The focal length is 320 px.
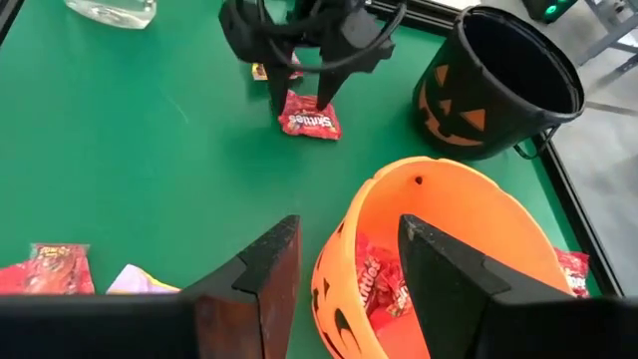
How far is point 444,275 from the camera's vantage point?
75 mm

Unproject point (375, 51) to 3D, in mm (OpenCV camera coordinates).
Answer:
(50, -112, 285)

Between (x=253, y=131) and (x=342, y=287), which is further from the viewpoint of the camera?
(x=253, y=131)

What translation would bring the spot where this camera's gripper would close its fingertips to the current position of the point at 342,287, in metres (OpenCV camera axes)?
(0.004, 0.048, 0.088)

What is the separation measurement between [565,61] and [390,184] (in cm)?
33.8

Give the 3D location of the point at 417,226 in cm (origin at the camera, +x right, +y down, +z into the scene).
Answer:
(2.8, 1.4, 9.3)

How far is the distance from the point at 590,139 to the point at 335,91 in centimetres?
270.0

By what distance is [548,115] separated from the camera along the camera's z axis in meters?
0.331

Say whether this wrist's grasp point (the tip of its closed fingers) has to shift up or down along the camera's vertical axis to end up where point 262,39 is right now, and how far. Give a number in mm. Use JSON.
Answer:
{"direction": "up", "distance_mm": 138}

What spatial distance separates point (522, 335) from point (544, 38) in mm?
495

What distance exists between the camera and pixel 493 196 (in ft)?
0.849

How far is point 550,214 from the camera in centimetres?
46.7

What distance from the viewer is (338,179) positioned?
37.5 cm

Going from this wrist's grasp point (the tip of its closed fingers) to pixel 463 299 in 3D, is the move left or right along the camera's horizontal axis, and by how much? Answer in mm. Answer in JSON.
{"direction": "right", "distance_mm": 20}

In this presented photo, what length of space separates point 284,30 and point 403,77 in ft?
0.906

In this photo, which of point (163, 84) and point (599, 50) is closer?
point (163, 84)

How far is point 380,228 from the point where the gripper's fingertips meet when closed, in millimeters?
215

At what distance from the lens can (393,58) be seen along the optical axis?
1.700 ft

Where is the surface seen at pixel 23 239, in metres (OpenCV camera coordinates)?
(-0.232, 0.048, 0.252)

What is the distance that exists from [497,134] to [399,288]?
21.4cm

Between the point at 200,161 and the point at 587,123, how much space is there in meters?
2.966

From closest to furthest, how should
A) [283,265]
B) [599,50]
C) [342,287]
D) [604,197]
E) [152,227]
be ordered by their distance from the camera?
[283,265] → [342,287] → [152,227] → [604,197] → [599,50]

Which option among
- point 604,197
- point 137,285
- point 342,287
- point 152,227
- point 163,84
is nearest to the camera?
point 342,287

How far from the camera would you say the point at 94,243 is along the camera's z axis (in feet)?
0.873

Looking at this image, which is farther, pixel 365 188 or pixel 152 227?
pixel 152 227

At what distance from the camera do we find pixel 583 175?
6.692 ft

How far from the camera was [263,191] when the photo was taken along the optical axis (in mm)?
337
